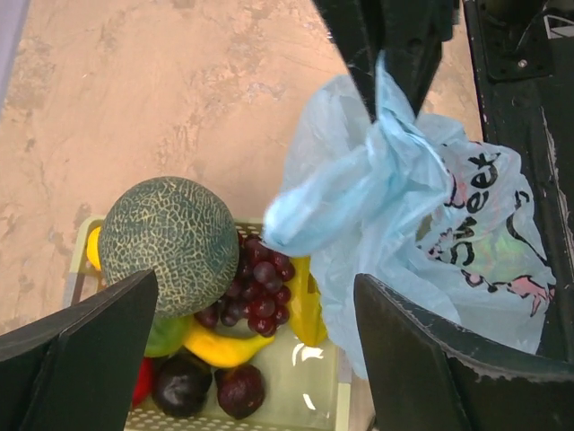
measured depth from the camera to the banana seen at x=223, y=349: 0.398 meters
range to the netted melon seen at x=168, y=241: 0.279 meters
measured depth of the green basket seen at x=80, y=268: 0.400 meters
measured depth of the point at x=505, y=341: 0.316 meters
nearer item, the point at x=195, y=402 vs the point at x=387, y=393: the point at x=387, y=393
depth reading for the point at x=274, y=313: 0.380 meters
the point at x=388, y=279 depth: 0.238 meters
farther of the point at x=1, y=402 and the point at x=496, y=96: the point at x=496, y=96
